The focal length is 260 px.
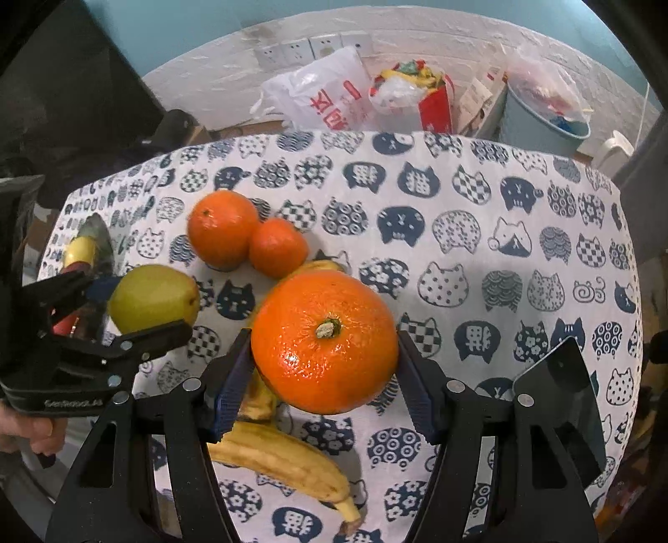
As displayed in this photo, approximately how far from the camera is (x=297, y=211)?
0.235m

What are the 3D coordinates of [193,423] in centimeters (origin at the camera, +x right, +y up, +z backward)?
(-3.7, -4.3, -5.7)

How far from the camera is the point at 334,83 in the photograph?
51.4cm

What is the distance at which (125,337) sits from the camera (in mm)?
107

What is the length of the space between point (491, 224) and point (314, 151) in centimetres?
18.0

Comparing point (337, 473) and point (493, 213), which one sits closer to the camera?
point (337, 473)

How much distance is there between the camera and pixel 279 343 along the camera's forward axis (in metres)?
0.089

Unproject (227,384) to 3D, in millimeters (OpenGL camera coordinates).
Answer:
(-32, -38, -77)

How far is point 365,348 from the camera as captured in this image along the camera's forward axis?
0.284 feet

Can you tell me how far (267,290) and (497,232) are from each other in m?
0.206

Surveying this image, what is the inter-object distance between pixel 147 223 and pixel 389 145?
286 mm

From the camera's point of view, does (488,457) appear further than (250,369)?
Yes

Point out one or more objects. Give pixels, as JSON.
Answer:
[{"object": "dark phone-like slab", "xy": [564, 389]}]

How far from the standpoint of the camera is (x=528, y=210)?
0.574ft

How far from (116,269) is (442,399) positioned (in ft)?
1.253

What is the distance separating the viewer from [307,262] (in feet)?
0.654

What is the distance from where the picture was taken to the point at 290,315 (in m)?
0.094
